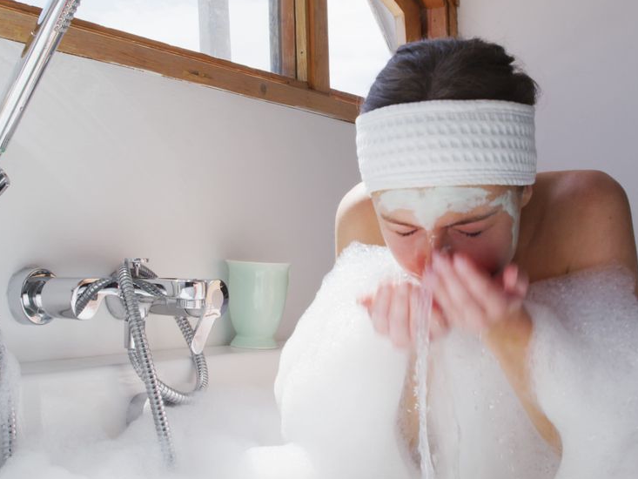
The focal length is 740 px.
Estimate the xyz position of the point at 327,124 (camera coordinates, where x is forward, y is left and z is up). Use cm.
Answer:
(211, -3, 33)

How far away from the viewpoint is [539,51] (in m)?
2.58

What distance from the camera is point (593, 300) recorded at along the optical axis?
1.10 metres

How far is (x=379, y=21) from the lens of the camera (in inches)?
101

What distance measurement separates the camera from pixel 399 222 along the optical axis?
37.9 inches

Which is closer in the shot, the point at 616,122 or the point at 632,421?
the point at 632,421

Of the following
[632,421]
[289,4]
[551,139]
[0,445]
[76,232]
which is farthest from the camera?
[551,139]

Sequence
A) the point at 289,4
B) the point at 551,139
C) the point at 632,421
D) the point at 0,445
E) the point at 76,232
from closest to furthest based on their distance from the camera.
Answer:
the point at 632,421, the point at 0,445, the point at 76,232, the point at 289,4, the point at 551,139

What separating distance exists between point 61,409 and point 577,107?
77.3 inches

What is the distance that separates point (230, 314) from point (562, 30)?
1.60 metres

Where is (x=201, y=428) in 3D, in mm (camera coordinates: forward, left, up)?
(1358, 213, -345)

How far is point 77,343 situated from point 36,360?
92mm

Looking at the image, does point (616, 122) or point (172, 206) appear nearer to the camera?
point (172, 206)

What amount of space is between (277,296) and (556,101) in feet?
4.62

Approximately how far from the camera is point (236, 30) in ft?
6.39

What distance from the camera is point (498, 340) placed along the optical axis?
0.94 metres

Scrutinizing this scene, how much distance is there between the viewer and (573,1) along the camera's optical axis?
250cm

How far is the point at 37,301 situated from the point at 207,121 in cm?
61

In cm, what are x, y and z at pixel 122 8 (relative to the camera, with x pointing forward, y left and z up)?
(164, 43, 50)

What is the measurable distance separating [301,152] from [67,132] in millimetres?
728

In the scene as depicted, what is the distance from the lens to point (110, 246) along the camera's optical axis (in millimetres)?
1499

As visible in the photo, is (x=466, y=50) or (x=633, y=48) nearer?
(x=466, y=50)

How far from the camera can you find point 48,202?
4.54ft
